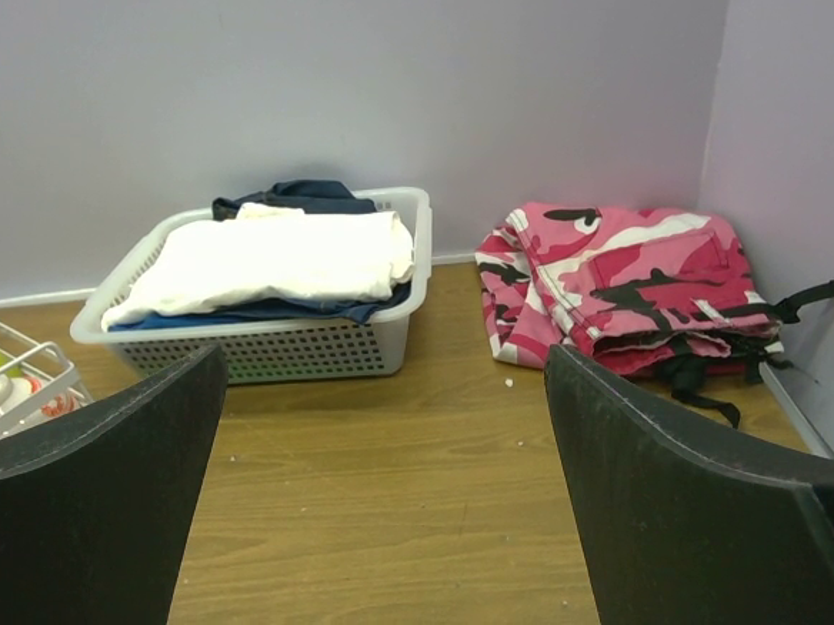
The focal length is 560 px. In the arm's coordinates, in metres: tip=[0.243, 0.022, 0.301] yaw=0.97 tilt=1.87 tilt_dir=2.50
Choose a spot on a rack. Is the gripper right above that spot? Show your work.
Rack: pixel (60, 378)
Where the gripper would land: below the picture
Error right in the picture ~ -0.309 m
Error up in the picture ~ 0.234 m
Picture right, in the arm's axes = (cos(yaw), sin(yaw)) = (cos(0.97), sin(0.97)) = (0.565, 0.825)
Picture up, in the arm's axes = (-sin(yaw), cos(yaw)) = (-0.825, 0.565)
Move = error right * picture right + error up * picture up = -0.309 * (0.565, 0.825) + 0.234 * (-0.825, 0.565) = (-0.368, -0.123) m
Goal = tip + move = (0.243, 0.022) + (-0.368, -0.123) = (-0.125, -0.101) m
Distance to move = sqrt((-0.368)**2 + (-0.123)**2) = 0.388 m
Lined up (within 0.02 m)? 0.388 >= 0.02, so no
